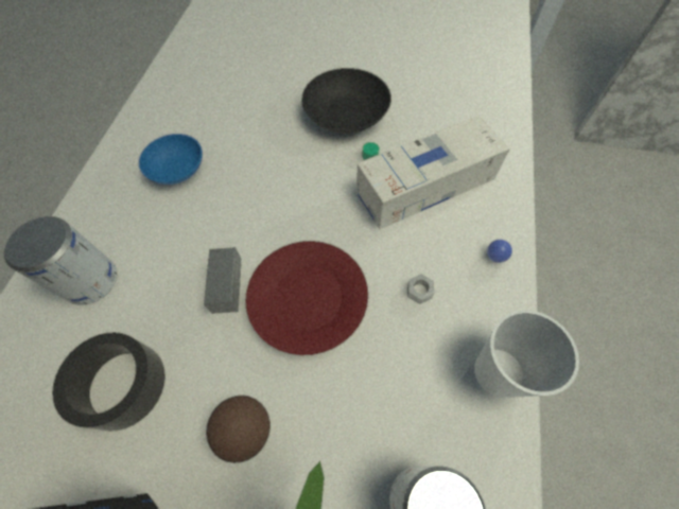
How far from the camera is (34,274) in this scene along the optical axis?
0.441 meters

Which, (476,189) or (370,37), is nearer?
(476,189)

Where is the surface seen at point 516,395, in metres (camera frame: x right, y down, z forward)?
(0.180, 0.144, 0.405)

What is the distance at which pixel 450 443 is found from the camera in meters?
0.443

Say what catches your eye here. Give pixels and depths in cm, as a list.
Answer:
- ball (500, 250): 52.2 cm
- nut (423, 282): 52.5 cm
- can (61, 260): 44.7 cm
- plate (307, 298): 52.4 cm

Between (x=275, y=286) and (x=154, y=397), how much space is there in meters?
0.191

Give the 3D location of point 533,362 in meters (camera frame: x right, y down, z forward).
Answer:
(0.221, 0.123, 0.453)

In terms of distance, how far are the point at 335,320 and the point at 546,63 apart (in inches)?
80.34

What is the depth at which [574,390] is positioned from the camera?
48.31 inches

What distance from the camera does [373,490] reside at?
0.423 meters

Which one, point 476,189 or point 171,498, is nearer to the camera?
point 171,498

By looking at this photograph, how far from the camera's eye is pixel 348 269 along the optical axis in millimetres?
533

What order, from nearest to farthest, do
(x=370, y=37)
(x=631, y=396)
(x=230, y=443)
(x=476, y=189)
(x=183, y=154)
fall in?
1. (x=230, y=443)
2. (x=476, y=189)
3. (x=183, y=154)
4. (x=370, y=37)
5. (x=631, y=396)

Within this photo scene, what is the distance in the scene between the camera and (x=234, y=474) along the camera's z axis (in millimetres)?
433

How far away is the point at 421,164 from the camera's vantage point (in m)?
0.544

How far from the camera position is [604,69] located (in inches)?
75.40

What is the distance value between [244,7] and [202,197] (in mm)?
495

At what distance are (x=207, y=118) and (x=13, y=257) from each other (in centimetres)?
37.1
